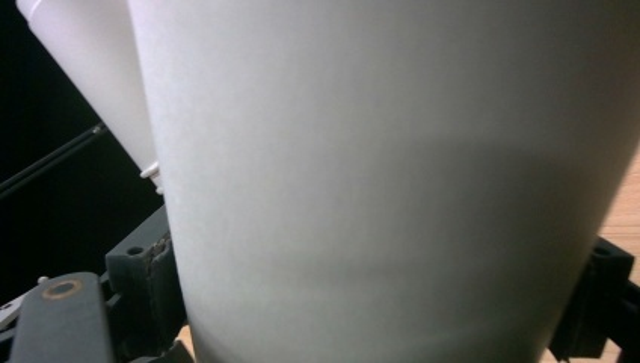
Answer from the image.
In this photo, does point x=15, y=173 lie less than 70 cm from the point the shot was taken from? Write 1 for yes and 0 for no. 0
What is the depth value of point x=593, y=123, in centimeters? ~4 cm
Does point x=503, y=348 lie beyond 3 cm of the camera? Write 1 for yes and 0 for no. 1
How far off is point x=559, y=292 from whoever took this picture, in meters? ~0.06 m
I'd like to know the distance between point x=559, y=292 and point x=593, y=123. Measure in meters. ~0.03 m
